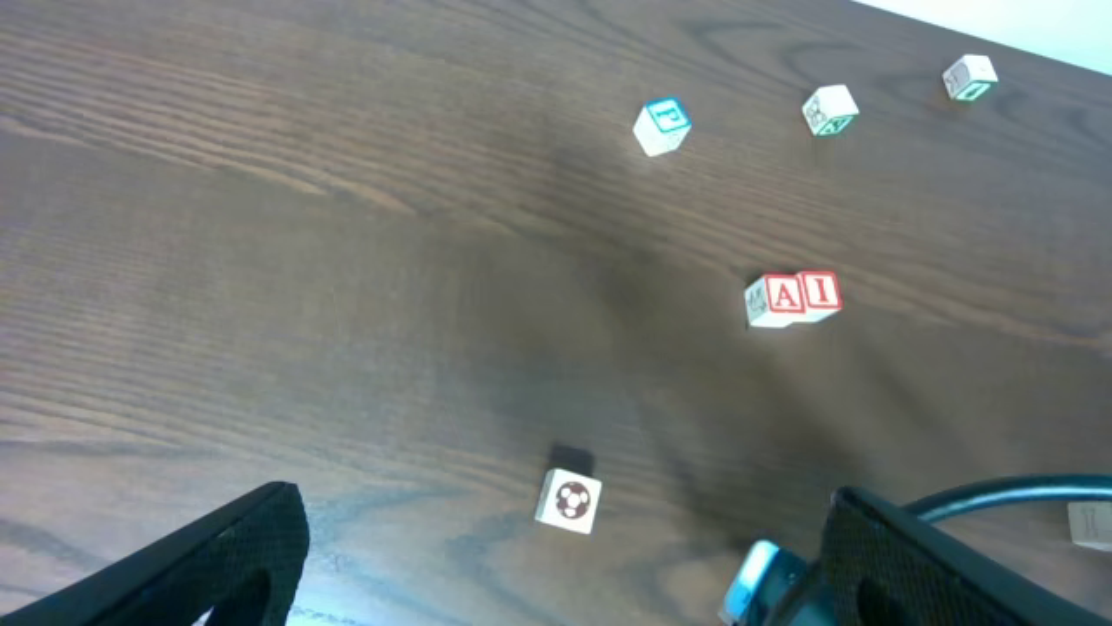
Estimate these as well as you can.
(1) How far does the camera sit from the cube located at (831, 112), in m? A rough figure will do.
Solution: 0.48m.
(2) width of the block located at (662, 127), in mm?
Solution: 41mm.
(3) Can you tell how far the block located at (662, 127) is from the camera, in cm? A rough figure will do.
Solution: 44cm.
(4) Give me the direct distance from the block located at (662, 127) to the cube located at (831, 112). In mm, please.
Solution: 161mm.
